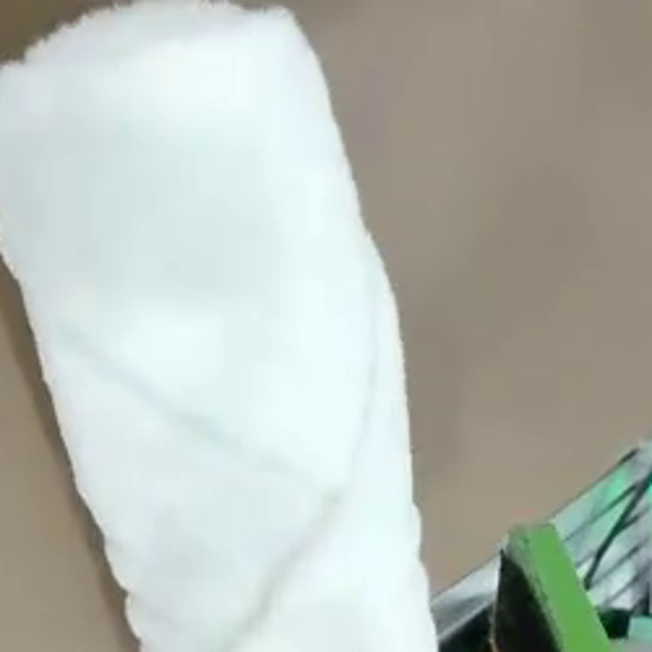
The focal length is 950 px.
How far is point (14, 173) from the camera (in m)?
0.206
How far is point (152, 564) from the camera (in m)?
0.229
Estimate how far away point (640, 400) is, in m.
0.403
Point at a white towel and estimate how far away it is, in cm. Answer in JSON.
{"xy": [209, 387], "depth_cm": 20.3}
